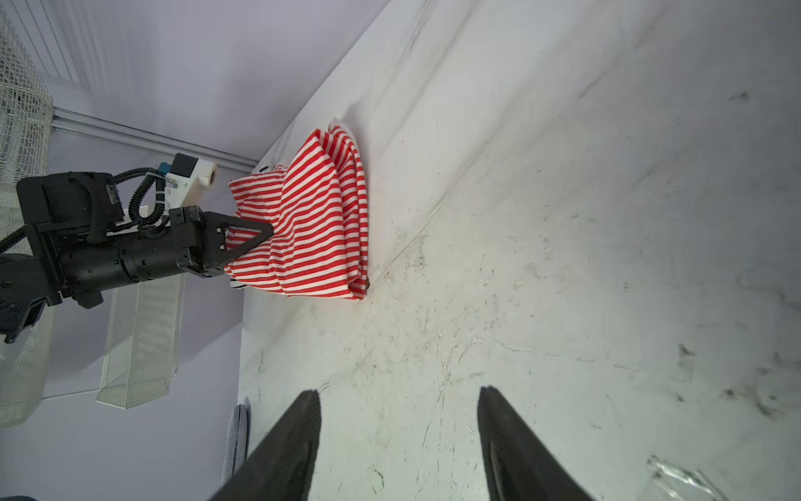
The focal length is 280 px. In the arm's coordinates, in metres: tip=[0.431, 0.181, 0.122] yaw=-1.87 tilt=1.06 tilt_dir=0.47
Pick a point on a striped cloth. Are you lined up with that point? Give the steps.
Striped cloth: at (307, 197)
Where the gripper would land if it went straight down: (534, 364)
Offset right in the picture ~ -0.237 m
Offset up in the picture ~ 0.152 m
Picture right, in the arm's axes = (cos(yaw), sin(yaw)) = (cos(-1.87), sin(-1.87)) = (-0.295, -0.956)
Picture up, in the arm's axes = (-sin(yaw), cos(yaw)) = (0.956, -0.295)
Move = offset right * picture right + offset up * picture up = -0.237 * (-0.295, -0.956) + 0.152 * (0.956, -0.295) = (0.215, 0.182) m
Target = tip + move = (0.431, 0.181) + (0.215, 0.182) = (0.646, 0.363) m
Distance to move = sqrt(0.215**2 + 0.182**2) = 0.282 m
Lined up (within 0.02 m)? 0.282 >= 0.02, so no
